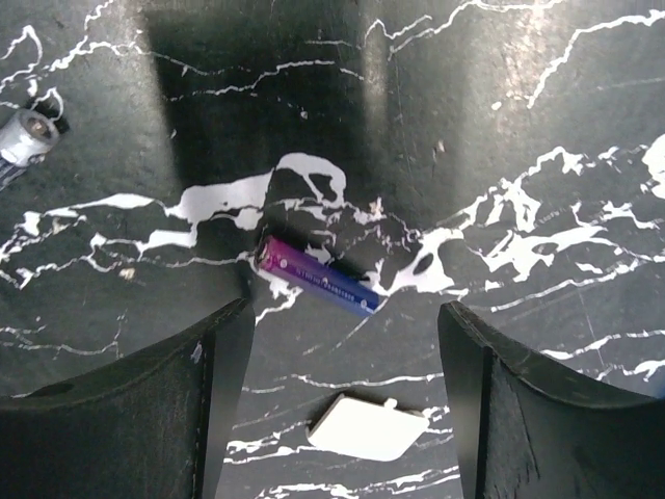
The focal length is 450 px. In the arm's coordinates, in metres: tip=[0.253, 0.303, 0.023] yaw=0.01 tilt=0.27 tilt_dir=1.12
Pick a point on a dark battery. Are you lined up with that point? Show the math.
Dark battery: pixel (24, 139)
Spot straight below the gripper: (342, 304)
Offset right in the picture ~ -0.071 m
Offset up in the picture ~ 0.064 m
Picture right, in the arm's axes = (cos(yaw), sin(yaw)) = (cos(0.01), sin(0.01)) = (1.000, 0.010)
Picture up, in the arm's axes = (-sin(yaw), cos(yaw)) = (-0.010, 1.000)
Move = offset right * picture right + offset up * picture up = -0.071 * (1.000, 0.010) + 0.064 * (-0.010, 1.000) = (-0.072, 0.063) m
Target = tip + move = (0.253, 0.303) + (-0.072, 0.063) = (0.181, 0.366) m
Length of the move = sqrt((-0.072)**2 + 0.063**2) = 0.096 m
Lined up (within 0.02 m)? 0.096 >= 0.02, so no
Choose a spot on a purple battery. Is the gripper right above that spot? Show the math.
Purple battery: pixel (293, 265)
Spot straight below the gripper: (342, 304)
Offset right in the picture ~ -0.015 m
Offset up in the picture ~ 0.018 m
Picture right, in the arm's axes = (cos(yaw), sin(yaw)) = (cos(0.01), sin(0.01)) = (1.000, 0.010)
Picture up, in the arm's axes = (-sin(yaw), cos(yaw)) = (-0.010, 1.000)
Move = offset right * picture right + offset up * picture up = -0.015 * (1.000, 0.010) + 0.018 * (-0.010, 1.000) = (-0.015, 0.018) m
Target = tip + move = (0.253, 0.303) + (-0.015, 0.018) = (0.238, 0.321) m
Length of the move = sqrt((-0.015)**2 + 0.018**2) = 0.023 m
Lined up (within 0.02 m)? 0.023 >= 0.02, so no
